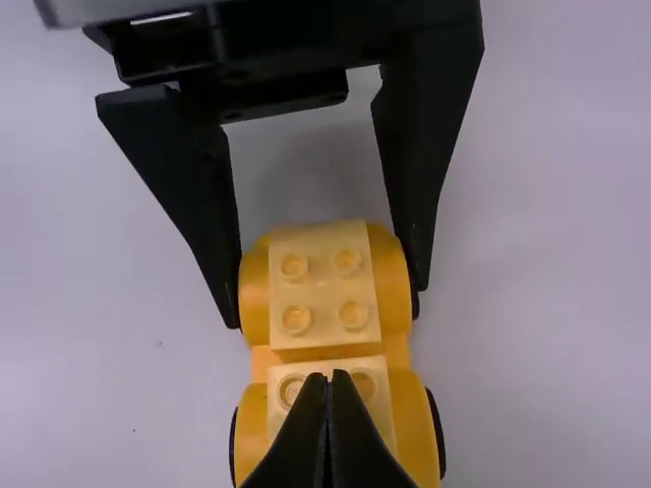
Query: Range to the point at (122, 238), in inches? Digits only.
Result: 7
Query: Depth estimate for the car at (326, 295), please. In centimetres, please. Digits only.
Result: 12
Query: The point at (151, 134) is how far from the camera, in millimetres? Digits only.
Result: 100
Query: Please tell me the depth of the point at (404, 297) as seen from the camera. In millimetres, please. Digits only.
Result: 123
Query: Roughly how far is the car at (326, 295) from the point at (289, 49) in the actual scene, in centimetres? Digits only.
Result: 7
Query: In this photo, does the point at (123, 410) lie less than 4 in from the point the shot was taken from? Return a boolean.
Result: false
